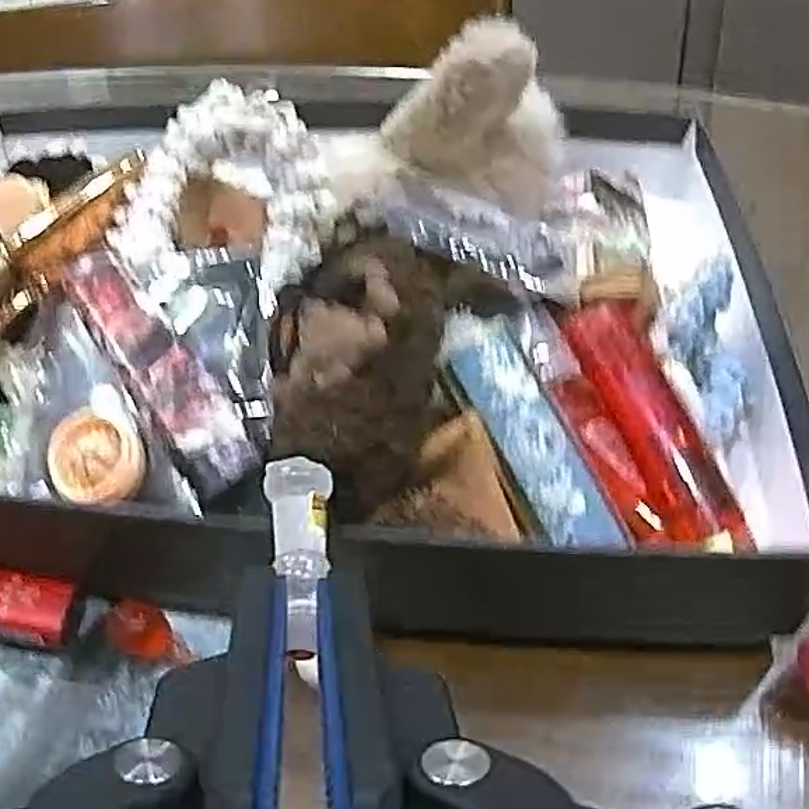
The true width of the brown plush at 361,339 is 3.6 cm.
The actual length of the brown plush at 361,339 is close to 6.4 cm.
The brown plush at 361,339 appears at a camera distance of 18.3 cm.
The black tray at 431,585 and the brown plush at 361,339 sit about 5.8 cm from each other.
